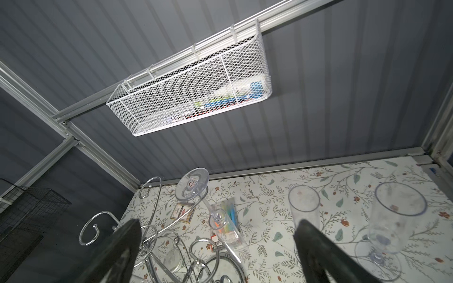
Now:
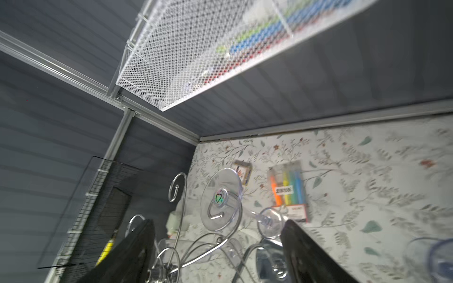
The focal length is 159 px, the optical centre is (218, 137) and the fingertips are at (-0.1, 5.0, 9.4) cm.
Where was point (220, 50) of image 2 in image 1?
[198, 104]
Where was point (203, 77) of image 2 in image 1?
[186, 115]
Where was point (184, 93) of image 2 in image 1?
[166, 123]
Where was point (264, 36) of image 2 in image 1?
[225, 102]
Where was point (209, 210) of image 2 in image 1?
[184, 193]
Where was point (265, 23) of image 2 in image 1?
[226, 97]
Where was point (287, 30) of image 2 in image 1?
[236, 100]
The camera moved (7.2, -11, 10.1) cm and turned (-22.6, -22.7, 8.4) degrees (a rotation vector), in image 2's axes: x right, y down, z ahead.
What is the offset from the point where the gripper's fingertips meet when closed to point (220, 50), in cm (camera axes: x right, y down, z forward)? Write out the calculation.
In image 1: (198, 104)
Lens distortion: small
Corrected for the turn = (198, 104) rotated by (22.6, 22.7, -8.4) degrees = (254, 25)
Disparity in x = 254 − 220 = 34 px
Pixels from centre = 254 − 218 = 36 px
Depth = (focal length × move right − pixels from centre × move ahead) / disparity = (159 × 7.2 − 36 × 10.1) / 34 = (1144.8 − 363.6) / 34 = 781.2 / 34 = 23.0 cm
Right of the camera ≈ 0.3 cm
Down from the camera ≈ -11.8 cm
From the fingertips = (right, down, depth) − fingertips = (0.3, -11.8, 23.0) − (-0.1, 5.0, 9.4) = (0.4, -16.8, 13.6) cm
If I closed now, would that point be between the fingertips? no
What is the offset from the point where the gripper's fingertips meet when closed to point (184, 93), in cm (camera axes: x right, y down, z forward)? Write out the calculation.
In image 1: (166, 123)
Lens distortion: small
Corrected for the turn = (166, 123) rotated by (22.6, 22.7, -8.4) degrees = (223, 60)
Disparity in x = 223 − 184 = 39 px
Pixels from centre = 223 − 218 = 5 px
Depth = (focal length × move right − pixels from centre × move ahead) / disparity = (159 × 7.2 − 5 × 10.1) / 39 = (1144.8 − 50.5) / 39 = 1094.3 / 39 = 28.1 cm
Right of the camera ≈ -5.9 cm
Down from the camera ≈ -7.3 cm
From the fingertips = (right, down, depth) − fingertips = (-5.9, -7.3, 28.1) − (-0.1, 5.0, 9.4) = (-5.8, -12.3, 18.7) cm
If I closed now, would that point be between the fingertips? no
